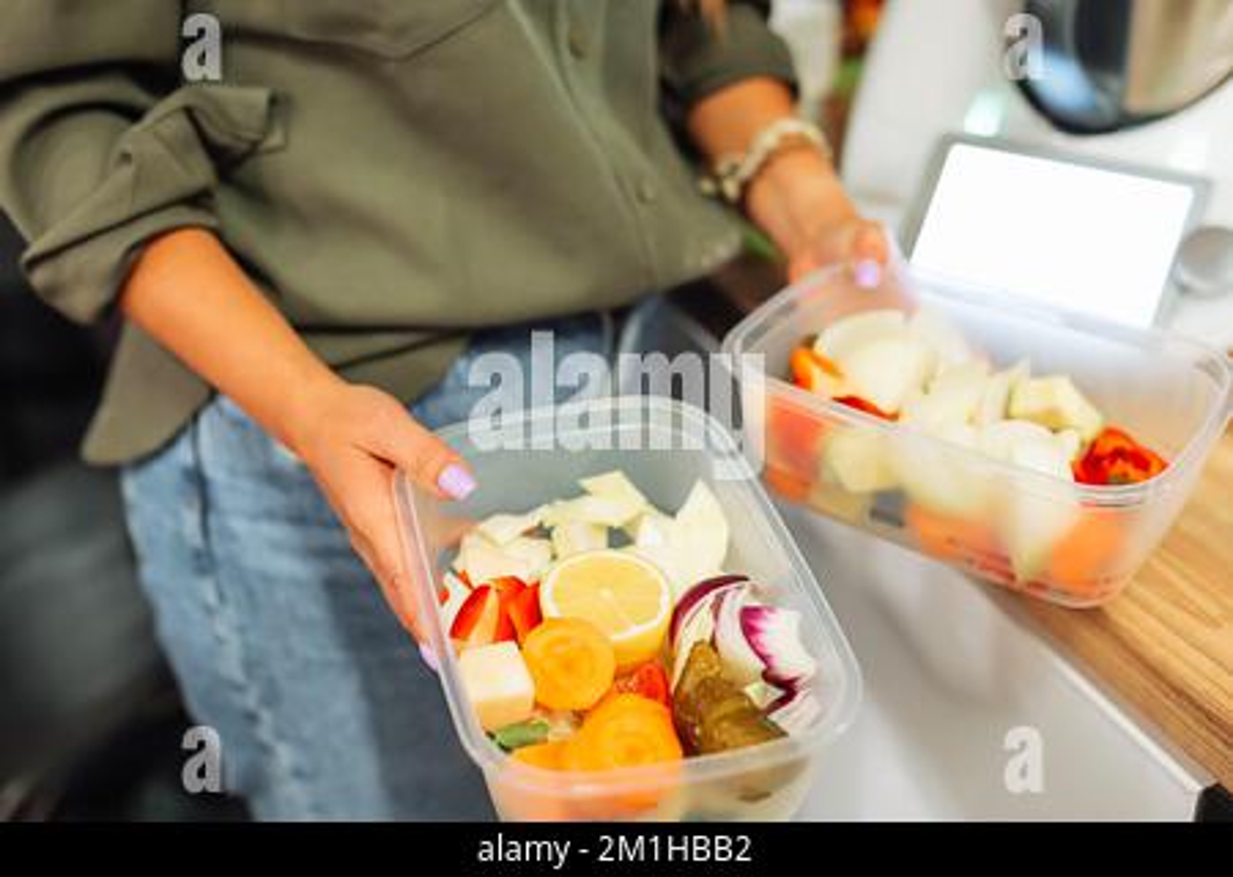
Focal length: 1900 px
Measured from the camera, the red bell pepper piece near (1116, 461) is 82.5 centimeters away.
The direct distance between the red bell pepper piece near (1116, 461) and the spot at pixel (971, 215) works out to 16.6 centimeters.
Relative to the camera, the spot at pixel (469, 601) sits at a depth of 77.8 centimeters.
